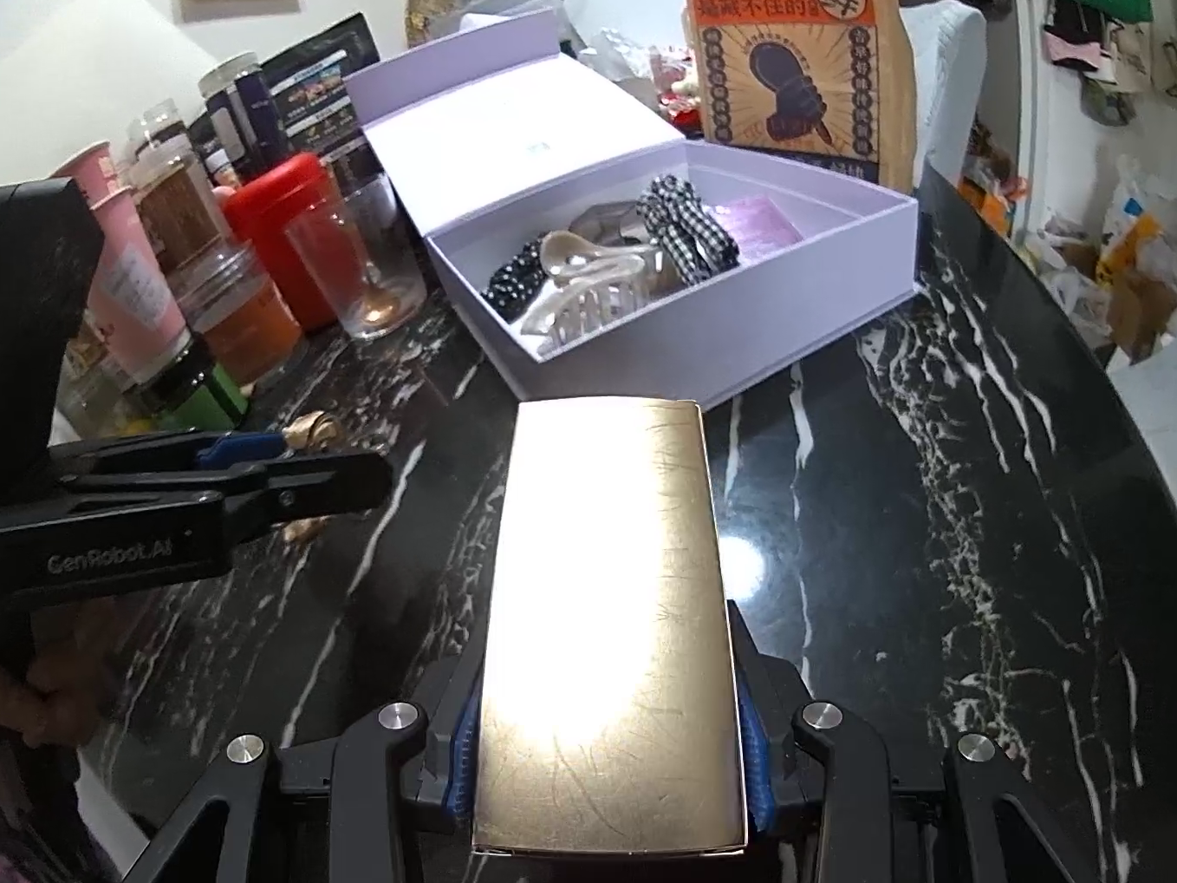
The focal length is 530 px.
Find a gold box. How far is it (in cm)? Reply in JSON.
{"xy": [609, 687], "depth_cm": 8.6}
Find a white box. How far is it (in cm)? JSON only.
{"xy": [493, 139], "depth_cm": 36.7}
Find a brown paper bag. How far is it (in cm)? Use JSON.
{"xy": [802, 49], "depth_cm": 26.5}
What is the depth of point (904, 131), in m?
0.28
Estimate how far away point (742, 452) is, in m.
0.21
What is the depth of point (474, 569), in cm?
20.1
